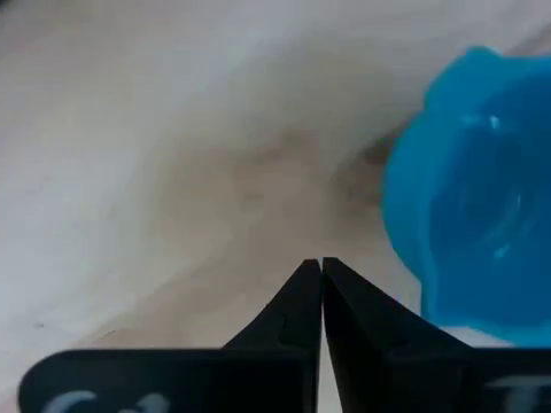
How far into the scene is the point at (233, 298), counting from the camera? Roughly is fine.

13 cm from the camera.

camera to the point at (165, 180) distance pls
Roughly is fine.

It's roughly 12 cm from the lens.

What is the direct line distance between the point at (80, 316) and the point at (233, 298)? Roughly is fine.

Estimated: 6 cm.

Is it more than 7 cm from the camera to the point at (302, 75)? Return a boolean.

true

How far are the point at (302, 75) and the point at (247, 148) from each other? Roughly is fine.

approx 3 cm

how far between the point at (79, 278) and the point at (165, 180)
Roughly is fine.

That's roughly 5 cm.

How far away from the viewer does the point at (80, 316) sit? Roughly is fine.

14 cm, roughly.

